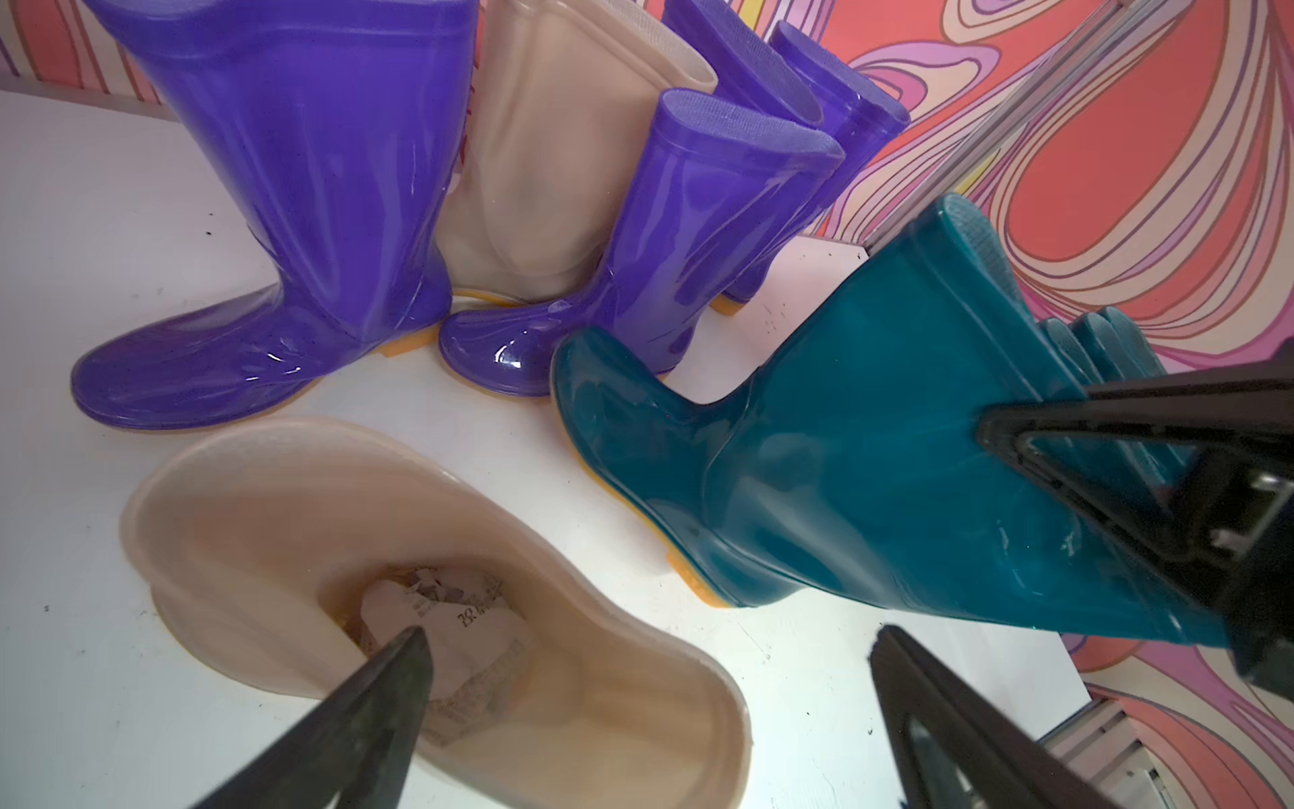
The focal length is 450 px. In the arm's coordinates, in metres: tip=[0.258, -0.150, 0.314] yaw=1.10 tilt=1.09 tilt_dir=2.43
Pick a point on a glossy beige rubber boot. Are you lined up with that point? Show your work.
Glossy beige rubber boot: pixel (581, 63)
Going straight down, the gripper lands at: (514, 682)
Gap right in the picture ≈ -0.025 m, ignoring height (the point only appears right of the landing spot because of the viewpoint)
Gap up in the picture ≈ 0.332 m
Picture right, in the arm's axes = (cos(yaw), sin(yaw)) = (cos(1.10), sin(1.10)) = (0.454, 0.891)
Picture up, in the arm's axes = (-sin(yaw), cos(yaw)) = (-0.891, 0.454)
Move = gap right * picture right + gap up * picture up = -0.025 * (0.454, 0.891) + 0.332 * (-0.891, 0.454) = (-0.307, 0.128) m
New position = tip + move = (0.258, -0.150) + (-0.307, 0.128) = (-0.049, -0.022) m
Length of the move = sqrt((-0.307)^2 + 0.128^2) = 0.333 m
Lined up (within 0.02 m)? 0.333 >= 0.02, so no
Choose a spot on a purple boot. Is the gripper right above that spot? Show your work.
Purple boot: pixel (734, 166)
Going straight down, the gripper lands at: (514, 682)
Gap right in the picture ≈ 0.077 m
Gap up in the picture ≈ 0.264 m
Picture right, in the arm's axes = (cos(yaw), sin(yaw)) = (cos(1.10), sin(1.10)) = (0.454, 0.891)
Picture up, in the arm's axes = (-sin(yaw), cos(yaw)) = (-0.891, 0.454)
Move = gap right * picture right + gap up * picture up = 0.077 * (0.454, 0.891) + 0.264 * (-0.891, 0.454) = (-0.200, 0.188) m
New position = tip + move = (0.258, -0.150) + (-0.200, 0.188) = (0.058, 0.038) m
Length of the move = sqrt((-0.200)^2 + 0.188^2) = 0.274 m
Lined up (within 0.02 m)? 0.274 >= 0.02, so no
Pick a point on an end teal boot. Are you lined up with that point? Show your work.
End teal boot: pixel (829, 481)
Going straight down, the gripper lands at: (514, 682)
Gap right in the picture ≈ 0.129 m
Gap up in the picture ≈ 0.080 m
Picture right, in the arm's axes = (cos(yaw), sin(yaw)) = (cos(1.10), sin(1.10)) = (0.454, 0.891)
Picture up, in the arm's axes = (-sin(yaw), cos(yaw)) = (-0.891, 0.454)
Move = gap right * picture right + gap up * picture up = 0.129 * (0.454, 0.891) + 0.080 * (-0.891, 0.454) = (-0.013, 0.151) m
New position = tip + move = (0.258, -0.150) + (-0.013, 0.151) = (0.245, 0.001) m
Length of the move = sqrt((-0.013)^2 + 0.151^2) = 0.152 m
Lined up (within 0.02 m)? 0.152 >= 0.02, so no
